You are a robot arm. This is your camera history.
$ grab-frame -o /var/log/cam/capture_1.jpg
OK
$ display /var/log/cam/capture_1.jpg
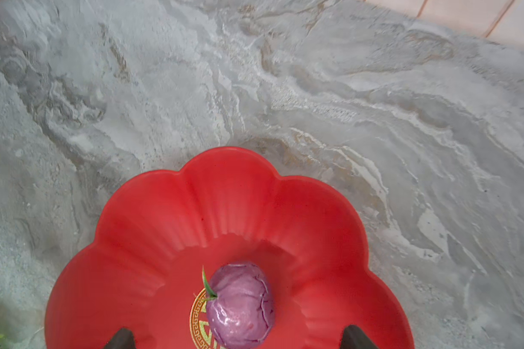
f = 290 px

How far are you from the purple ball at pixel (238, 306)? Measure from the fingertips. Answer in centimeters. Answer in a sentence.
Distance from the claw tips to the purple ball at pixel (238, 306) is estimated at 10.6 cm.
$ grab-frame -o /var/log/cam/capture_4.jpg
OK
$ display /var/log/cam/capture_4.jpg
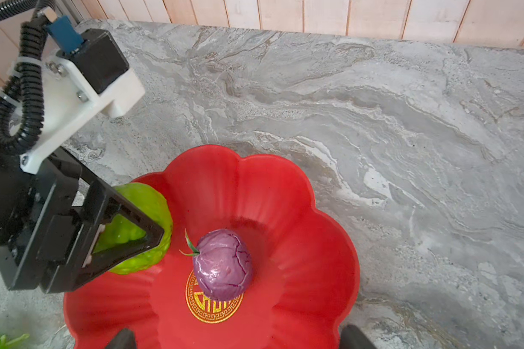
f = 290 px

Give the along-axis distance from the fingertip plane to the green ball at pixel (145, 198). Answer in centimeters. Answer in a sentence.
The remaining forward travel before the fingers are even with the green ball at pixel (145, 198) is 14.5 cm.
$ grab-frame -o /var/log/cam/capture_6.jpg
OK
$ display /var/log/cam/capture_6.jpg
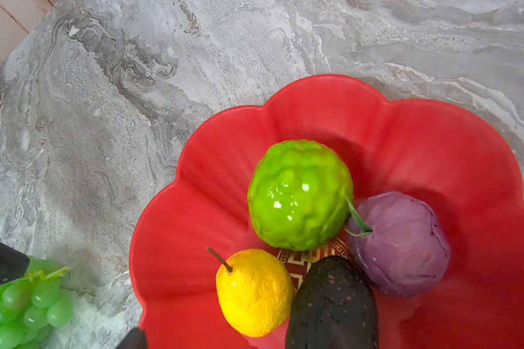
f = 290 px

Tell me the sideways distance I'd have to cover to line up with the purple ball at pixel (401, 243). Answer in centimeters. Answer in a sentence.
Measured left/right from the fingertips, the purple ball at pixel (401, 243) sits 9.2 cm to the right.
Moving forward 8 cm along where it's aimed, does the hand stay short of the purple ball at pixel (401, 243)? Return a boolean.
false
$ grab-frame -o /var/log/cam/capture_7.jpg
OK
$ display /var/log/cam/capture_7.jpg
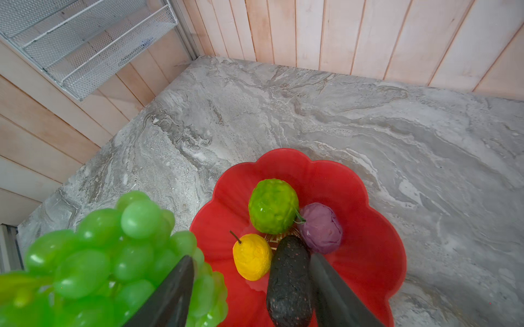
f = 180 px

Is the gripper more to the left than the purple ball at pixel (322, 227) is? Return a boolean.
true
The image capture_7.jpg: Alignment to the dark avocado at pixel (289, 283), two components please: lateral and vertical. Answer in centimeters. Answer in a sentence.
For a straight-on approach to the dark avocado at pixel (289, 283), shift the end effector 4.4 cm to the right and 11.0 cm down.
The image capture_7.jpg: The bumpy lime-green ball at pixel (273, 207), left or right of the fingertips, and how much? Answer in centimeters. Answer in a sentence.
Centering the tool tip on the bumpy lime-green ball at pixel (273, 207) calls for a sideways translation of 3.3 cm to the right.
